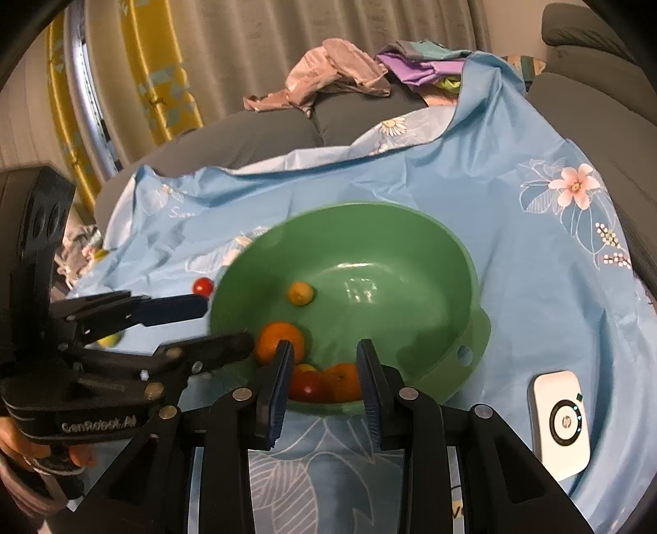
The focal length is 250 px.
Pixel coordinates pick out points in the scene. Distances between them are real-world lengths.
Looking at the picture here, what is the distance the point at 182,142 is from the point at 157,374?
27.35 inches

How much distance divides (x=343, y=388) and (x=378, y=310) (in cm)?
10.4

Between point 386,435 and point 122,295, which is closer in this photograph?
point 386,435

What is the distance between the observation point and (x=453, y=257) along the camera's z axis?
0.183m

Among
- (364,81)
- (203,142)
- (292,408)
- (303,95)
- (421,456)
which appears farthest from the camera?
(203,142)

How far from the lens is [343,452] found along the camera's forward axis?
15.4 centimetres

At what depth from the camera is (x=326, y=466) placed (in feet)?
0.484

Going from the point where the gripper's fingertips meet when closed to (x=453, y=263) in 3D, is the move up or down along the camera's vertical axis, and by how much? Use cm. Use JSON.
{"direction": "up", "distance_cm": 5.1}

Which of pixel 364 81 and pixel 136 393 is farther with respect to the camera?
pixel 364 81

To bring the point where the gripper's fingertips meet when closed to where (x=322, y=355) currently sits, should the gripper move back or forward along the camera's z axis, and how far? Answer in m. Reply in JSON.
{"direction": "forward", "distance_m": 0.091}

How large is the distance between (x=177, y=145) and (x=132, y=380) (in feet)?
2.300

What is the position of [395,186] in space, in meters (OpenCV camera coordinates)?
(0.120, -0.167, 0.411)

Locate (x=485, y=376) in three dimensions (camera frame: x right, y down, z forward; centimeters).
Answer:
(13.5, 8.1, 17.4)

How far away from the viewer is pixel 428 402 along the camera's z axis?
7.1cm

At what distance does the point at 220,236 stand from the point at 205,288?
152mm

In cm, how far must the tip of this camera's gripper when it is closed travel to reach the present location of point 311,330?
11.6

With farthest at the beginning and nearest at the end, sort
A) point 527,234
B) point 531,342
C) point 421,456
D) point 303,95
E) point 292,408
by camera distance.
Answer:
point 303,95
point 527,234
point 531,342
point 292,408
point 421,456

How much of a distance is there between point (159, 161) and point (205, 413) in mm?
701

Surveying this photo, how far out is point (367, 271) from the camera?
0.890 feet

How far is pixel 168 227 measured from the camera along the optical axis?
532mm

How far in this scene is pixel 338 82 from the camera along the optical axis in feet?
1.524

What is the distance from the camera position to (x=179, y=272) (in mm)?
340

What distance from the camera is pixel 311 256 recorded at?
27.7 centimetres

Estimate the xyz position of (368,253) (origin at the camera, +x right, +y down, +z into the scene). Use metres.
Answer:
(0.045, -0.030, 0.270)

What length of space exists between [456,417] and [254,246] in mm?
223

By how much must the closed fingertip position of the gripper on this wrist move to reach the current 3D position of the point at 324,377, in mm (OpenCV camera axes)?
(-3, 27, 30)

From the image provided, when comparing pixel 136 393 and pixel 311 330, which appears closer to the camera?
pixel 136 393
